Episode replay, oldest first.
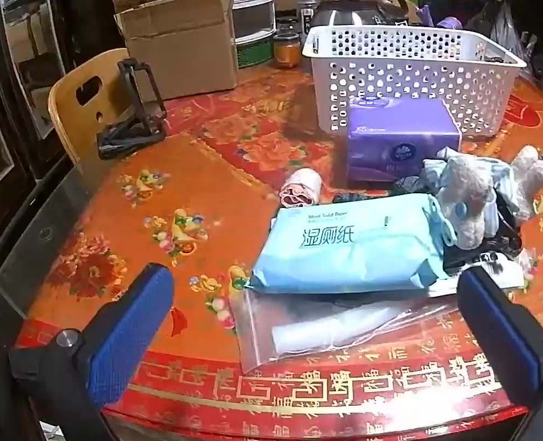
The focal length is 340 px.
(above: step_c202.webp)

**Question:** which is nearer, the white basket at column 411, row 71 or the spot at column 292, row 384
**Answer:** the spot at column 292, row 384

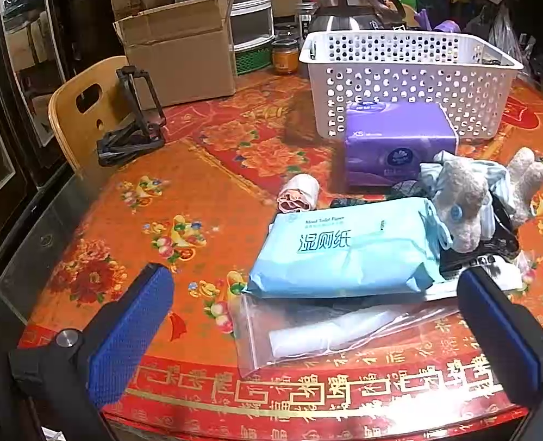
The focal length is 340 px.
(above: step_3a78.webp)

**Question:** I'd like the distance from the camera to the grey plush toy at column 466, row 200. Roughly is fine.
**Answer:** roughly 19 centimetres

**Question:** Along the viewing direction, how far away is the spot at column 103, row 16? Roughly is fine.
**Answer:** roughly 99 centimetres

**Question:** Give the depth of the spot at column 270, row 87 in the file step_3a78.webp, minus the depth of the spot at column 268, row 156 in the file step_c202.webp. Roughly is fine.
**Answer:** 21 centimetres

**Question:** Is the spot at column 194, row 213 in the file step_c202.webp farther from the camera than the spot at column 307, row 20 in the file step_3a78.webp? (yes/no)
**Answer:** no

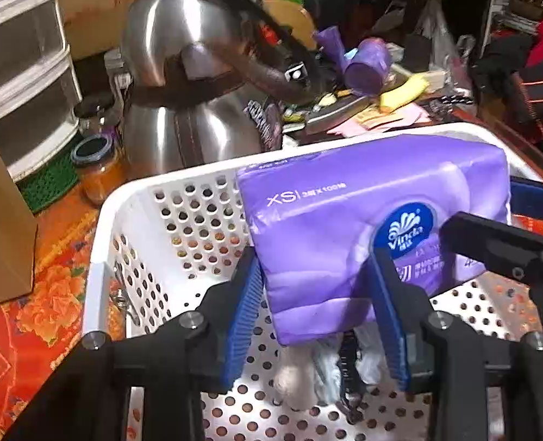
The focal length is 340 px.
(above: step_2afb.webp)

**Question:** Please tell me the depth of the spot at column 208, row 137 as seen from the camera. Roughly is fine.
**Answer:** roughly 27 centimetres

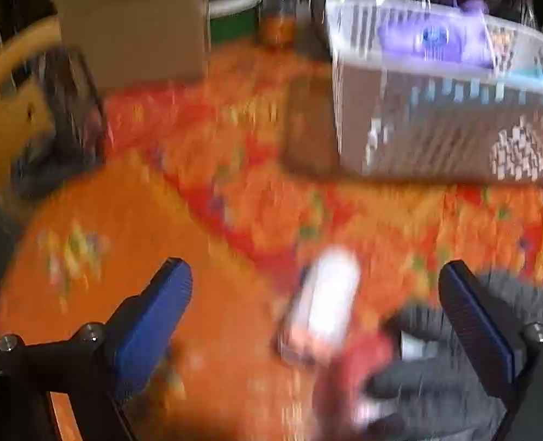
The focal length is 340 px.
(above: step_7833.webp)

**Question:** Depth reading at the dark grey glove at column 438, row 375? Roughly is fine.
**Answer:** roughly 16 centimetres

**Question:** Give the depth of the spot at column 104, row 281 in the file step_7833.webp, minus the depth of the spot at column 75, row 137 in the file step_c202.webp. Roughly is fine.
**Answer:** -28 centimetres

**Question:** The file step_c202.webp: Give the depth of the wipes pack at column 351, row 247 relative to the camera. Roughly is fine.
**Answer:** roughly 24 centimetres

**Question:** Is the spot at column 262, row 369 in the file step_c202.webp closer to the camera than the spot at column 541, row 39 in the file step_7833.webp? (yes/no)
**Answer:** yes

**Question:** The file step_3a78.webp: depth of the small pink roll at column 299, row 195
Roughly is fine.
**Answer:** roughly 31 centimetres

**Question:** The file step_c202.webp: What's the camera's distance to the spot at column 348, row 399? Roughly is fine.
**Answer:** roughly 20 centimetres

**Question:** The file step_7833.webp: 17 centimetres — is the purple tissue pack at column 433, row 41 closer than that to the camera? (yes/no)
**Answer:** no

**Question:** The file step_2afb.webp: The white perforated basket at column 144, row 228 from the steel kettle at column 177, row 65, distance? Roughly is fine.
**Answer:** roughly 13 centimetres

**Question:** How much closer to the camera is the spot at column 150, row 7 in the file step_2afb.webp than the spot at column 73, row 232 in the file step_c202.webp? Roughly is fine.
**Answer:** 15 centimetres

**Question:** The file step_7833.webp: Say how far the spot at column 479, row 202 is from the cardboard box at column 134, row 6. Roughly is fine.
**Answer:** roughly 46 centimetres

